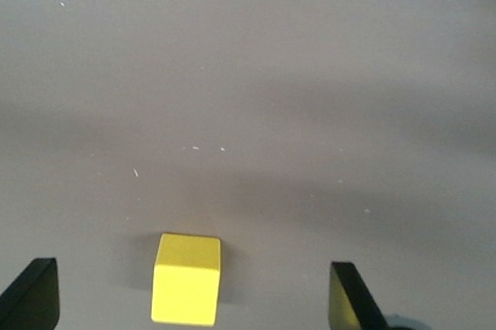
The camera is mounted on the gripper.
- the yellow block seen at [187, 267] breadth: 4.9 cm.
